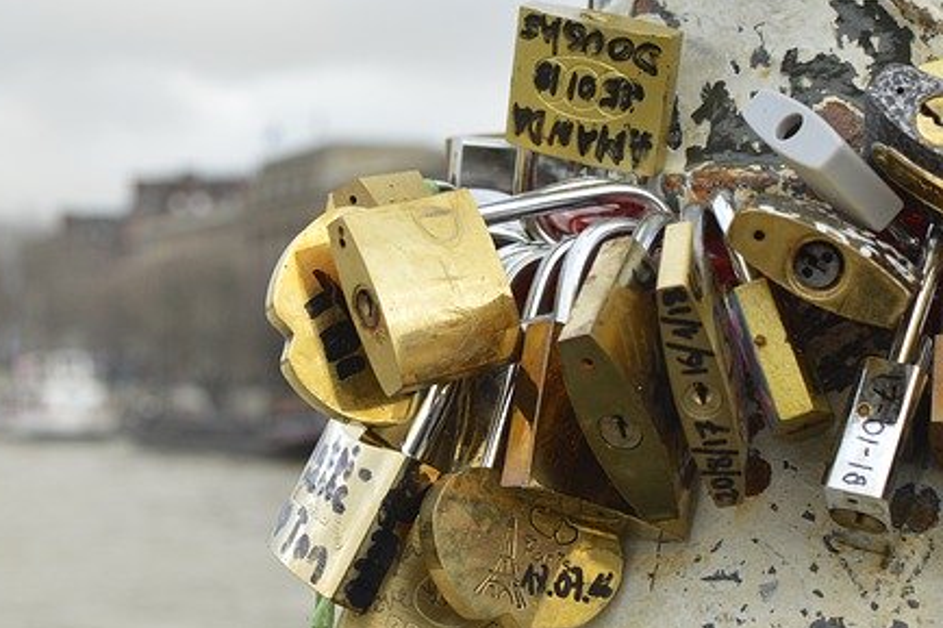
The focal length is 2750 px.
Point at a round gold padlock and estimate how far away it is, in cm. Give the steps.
Location: (516, 557)
Endpoints: (420, 516), (609, 600)
Size in pixels = sqrt((609 - 420)^2 + (600 - 516)^2) = 207 px
Real size ≈ 4.6 cm
Depth = focal length * real size / size in pixels = 2750 * 4.6 / 207 = 61.1 cm
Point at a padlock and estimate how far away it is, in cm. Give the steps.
Location: (439, 281)
Endpoints: (357, 333), (635, 185)
Size in pixels = sqrt((635 - 357)^2 + (333 - 185)^2) = 315 px
Real size ≈ 6.7 cm
Depth = focal length * real size / size in pixels = 2750 * 6.7 / 315 = 58.5 cm
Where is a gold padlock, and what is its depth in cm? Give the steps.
Location: (626, 379)
Endpoints: (607, 242), (648, 520)
Size in pixels = sqrt((648 - 607)^2 + (520 - 242)^2) = 281 px
Real size ≈ 5.9 cm
Depth = focal length * real size / size in pixels = 2750 * 5.9 / 281 = 57.7 cm
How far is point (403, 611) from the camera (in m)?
0.634
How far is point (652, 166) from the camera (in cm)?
64.0
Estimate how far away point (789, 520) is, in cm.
60.5
